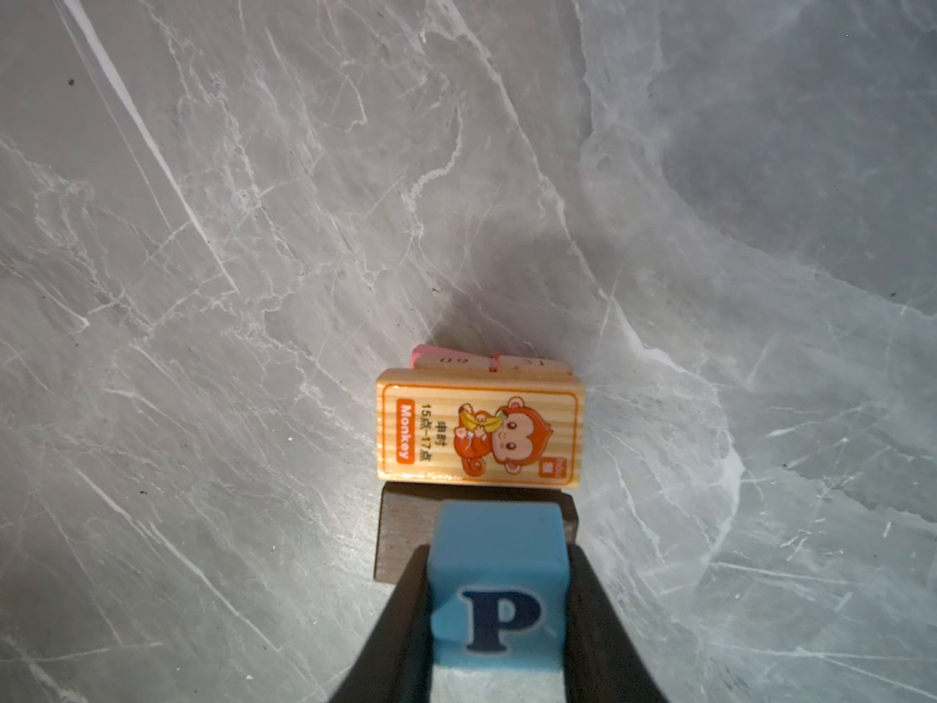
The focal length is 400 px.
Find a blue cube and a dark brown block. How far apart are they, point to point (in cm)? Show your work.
Blue cube: pixel (497, 572), depth ~ 8.0 cm
Dark brown block: pixel (407, 508), depth ~ 11.8 cm
Difference in the image plane ~ 2.7 cm
Depth difference = 11.8 - 8.0 = 3.8 cm
Total distance = sqrt(difference in the image plane**2 + depth difference**2) = sqrt(2.7**2 + 3.8**2) = 4.7 cm
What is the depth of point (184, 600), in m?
0.193
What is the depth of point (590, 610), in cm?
7.2
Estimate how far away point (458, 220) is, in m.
0.163
